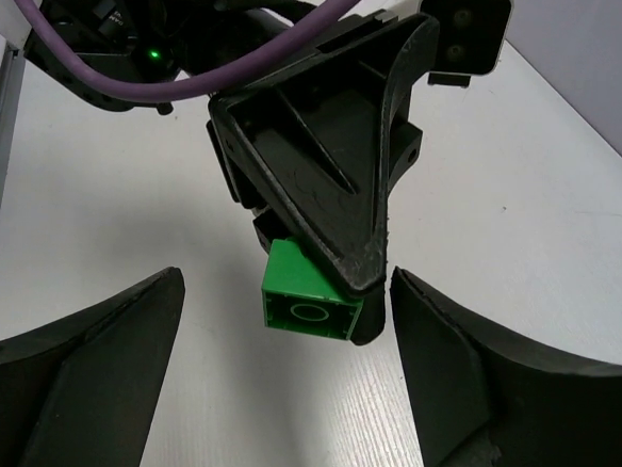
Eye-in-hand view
[INFO] sensor-to-bench at <559, 183> distance: 46.4 centimetres
[INFO] the spot at pixel <298, 367> camera range: 35.4 centimetres
[INFO] direct distance the spot at pixel <117, 76>–the bench at <559, 183>: 45.2 centimetres
